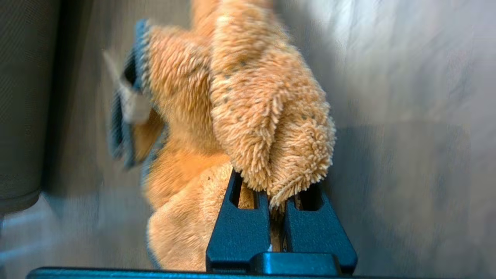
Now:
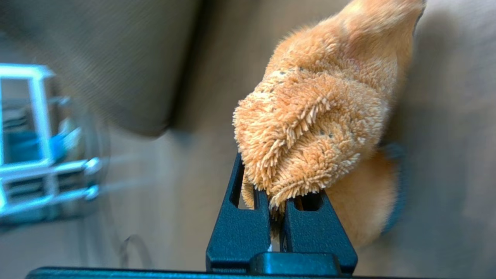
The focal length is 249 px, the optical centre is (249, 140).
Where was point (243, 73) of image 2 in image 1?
[90, 145]
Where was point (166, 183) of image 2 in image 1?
[49, 250]
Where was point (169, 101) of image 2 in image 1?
[30, 169]
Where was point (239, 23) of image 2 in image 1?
[83, 98]
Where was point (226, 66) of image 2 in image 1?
[78, 135]
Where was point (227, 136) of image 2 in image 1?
[87, 205]
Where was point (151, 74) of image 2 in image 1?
out of view
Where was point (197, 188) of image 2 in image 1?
[72, 256]
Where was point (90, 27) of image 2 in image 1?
out of view
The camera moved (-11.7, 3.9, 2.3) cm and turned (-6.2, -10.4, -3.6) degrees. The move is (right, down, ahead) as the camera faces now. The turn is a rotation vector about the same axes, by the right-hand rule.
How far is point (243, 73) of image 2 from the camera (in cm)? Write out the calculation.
In image 1: (90, 145)
Lens distortion: small
With the camera's turn undone = (90, 145) rotated by (6.2, 10.4, 3.6) degrees = (148, 111)
Parallax in x = 148 − 243 = -95 px
Pixels from centre = 148 − 249 = -101 px
Depth = (focal length × move right − pixels from centre × move ahead) / parallax = (249 × (-11.7) − (-101) × 2.3) / (-95) = (-2913.3 − (-232.3)) / (-95) = -2681 / (-95) = 28.2 cm
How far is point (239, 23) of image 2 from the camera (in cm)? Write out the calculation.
In image 1: (83, 98)
Lens distortion: small
With the camera's turn undone = (83, 98) rotated by (6.2, 10.4, 3.6) degrees = (142, 67)
Parallax in x = 142 − 239 = -97 px
Pixels from centre = 142 − 249 = -107 px
Depth = (focal length × move right − pixels from centre × move ahead) / parallax = (249 × (-11.7) − (-107) × 2.3) / (-97) = (-2913.3 − (-246.1)) / (-97) = -2667.2 / (-97) = 27.5 cm
